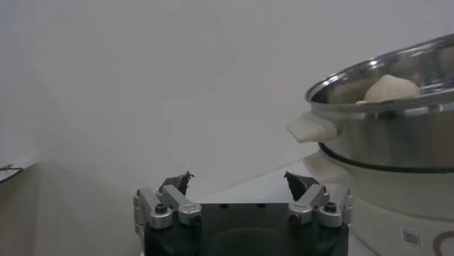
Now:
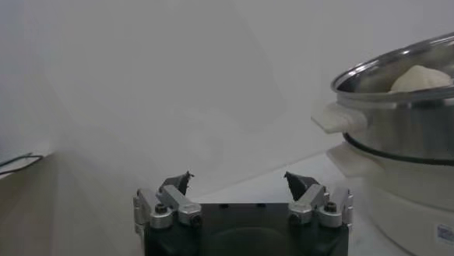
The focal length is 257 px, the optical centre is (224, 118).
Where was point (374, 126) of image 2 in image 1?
[344, 135]
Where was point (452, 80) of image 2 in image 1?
[419, 89]
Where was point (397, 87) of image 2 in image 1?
[369, 96]
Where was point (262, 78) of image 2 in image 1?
[245, 86]
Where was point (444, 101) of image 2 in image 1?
[405, 111]
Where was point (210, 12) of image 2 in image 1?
[192, 22]
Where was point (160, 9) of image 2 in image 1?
[142, 20]
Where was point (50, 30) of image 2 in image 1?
[30, 40]
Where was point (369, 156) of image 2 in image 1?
[341, 164]
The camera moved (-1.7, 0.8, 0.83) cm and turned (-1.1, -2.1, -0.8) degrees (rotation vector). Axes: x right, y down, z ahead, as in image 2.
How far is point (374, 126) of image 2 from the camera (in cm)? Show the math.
In image 1: (344, 135)
Lens distortion: small
Without the rotation = (344, 135) rotated by (1.1, 2.1, 0.8) degrees = (355, 132)
Shift in x = 355 − 374 = -19 px
Pixels from centre = 355 − 224 = 131 px
Depth = (focal length × move right − pixels from centre × move ahead) ÷ shift = (257 × (-1.7) − 131 × 0.83) ÷ (-19) = (-436.9 − 108.73) ÷ (-19) = -545.63 ÷ (-19) = 28.7 cm
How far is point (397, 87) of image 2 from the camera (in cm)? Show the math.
In image 1: (369, 96)
Lens distortion: small
Without the rotation = (369, 96) rotated by (1.1, 2.1, 0.8) degrees = (382, 93)
Shift in x = 382 − 397 = -15 px
Pixels from centre = 382 − 224 = 158 px
Depth = (focal length × move right − pixels from centre × move ahead) ÷ shift = (257 × (-1.7) − 158 × 0.83) ÷ (-15) = (-436.9 − 131.14) ÷ (-15) = -568.04 ÷ (-15) = 37.9 cm
